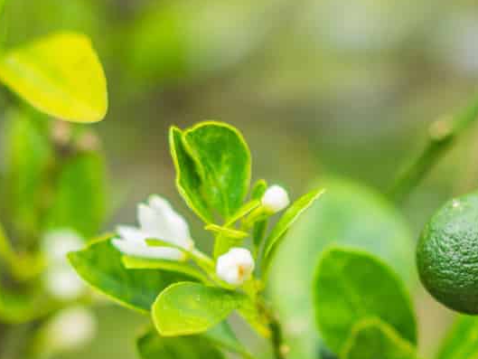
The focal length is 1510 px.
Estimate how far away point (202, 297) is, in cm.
27.1
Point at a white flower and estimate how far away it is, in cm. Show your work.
Location: (154, 230)
Edges: (113, 240), (186, 224)
Apparent span = √((186 − 113)² + (240 − 224)²) = 75 px
Real span ≈ 1.4 cm
Depth = focal length × real span / apparent span = 1510 × 1.4 / 75 = 28.2 cm
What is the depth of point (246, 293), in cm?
28.1
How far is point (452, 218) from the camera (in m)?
0.273
